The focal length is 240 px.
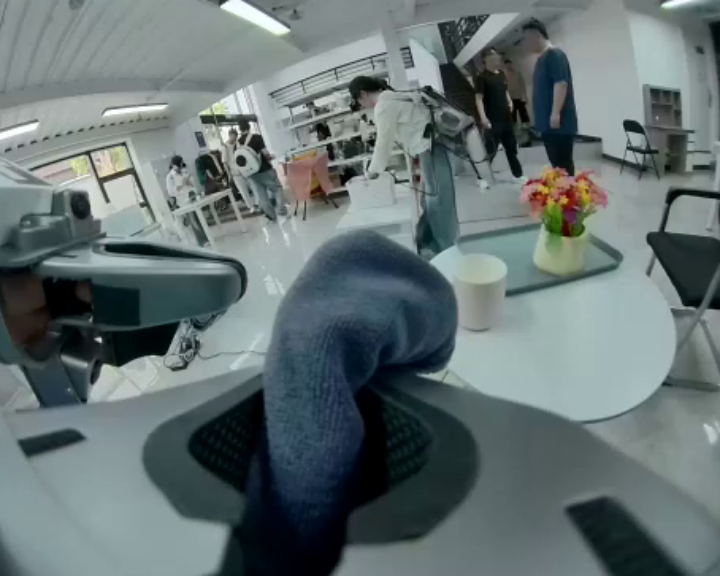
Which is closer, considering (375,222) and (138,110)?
(375,222)

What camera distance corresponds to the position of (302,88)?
3536 mm

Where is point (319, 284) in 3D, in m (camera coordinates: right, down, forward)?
(-0.014, -0.001, 0.084)

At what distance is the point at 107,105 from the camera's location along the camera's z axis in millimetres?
1669

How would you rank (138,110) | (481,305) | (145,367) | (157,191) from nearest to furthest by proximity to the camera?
(481,305)
(145,367)
(138,110)
(157,191)

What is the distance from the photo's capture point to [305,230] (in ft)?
9.096

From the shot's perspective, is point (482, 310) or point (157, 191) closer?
point (482, 310)

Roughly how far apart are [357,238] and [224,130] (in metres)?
5.829

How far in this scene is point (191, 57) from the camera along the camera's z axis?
1.860m

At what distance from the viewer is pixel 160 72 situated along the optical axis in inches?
72.23

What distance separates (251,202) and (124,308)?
380.0 centimetres

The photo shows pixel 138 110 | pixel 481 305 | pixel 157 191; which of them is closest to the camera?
pixel 481 305

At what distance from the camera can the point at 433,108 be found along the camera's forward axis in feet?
3.747

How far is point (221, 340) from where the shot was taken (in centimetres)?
138.6

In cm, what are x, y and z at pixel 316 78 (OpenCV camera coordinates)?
(-67.2, -402.0, 349.0)

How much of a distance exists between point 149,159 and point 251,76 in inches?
113.44

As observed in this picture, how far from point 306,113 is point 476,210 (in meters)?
3.372

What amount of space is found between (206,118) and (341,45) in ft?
10.993

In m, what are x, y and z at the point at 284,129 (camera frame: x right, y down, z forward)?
(-1.369, -3.061, 3.803)

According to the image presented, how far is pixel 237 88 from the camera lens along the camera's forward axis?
3.197 metres

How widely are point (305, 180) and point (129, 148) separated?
4.144 meters

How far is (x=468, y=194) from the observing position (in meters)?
2.764

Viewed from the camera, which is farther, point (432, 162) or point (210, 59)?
point (210, 59)
